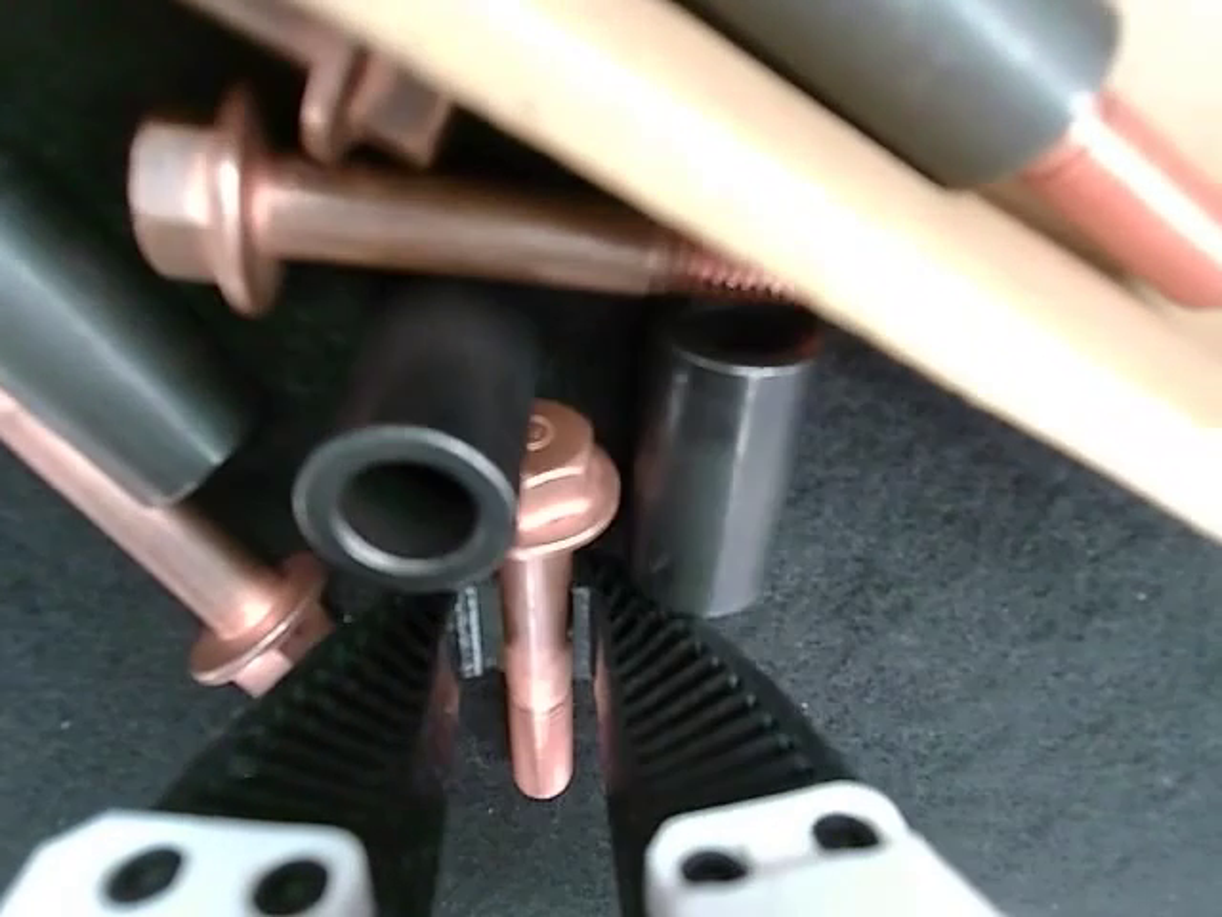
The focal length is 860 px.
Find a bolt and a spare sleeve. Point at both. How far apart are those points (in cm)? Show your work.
Bolt: at (560, 491), depth ≈ 10.0 cm
Spare sleeve: at (724, 480), depth ≈ 9.9 cm
Difference in the image plane ≈ 1.9 cm
Depth difference = 10.0 − 9.9 = 0.1 cm
Total distance = √(difference in the image plane² + depth difference²) = √(1.9² + 0.1²) = 1.9 cm
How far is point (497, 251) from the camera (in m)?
0.091
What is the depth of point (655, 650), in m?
0.105
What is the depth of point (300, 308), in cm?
10.8
